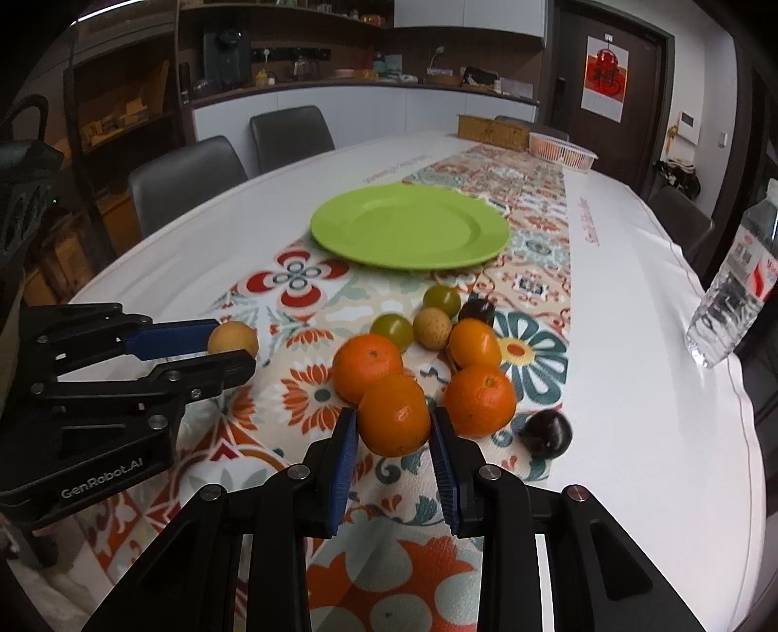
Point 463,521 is 7 centimeters above the table.
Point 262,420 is 0 centimeters above the table.
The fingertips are 3 centimeters off the table.
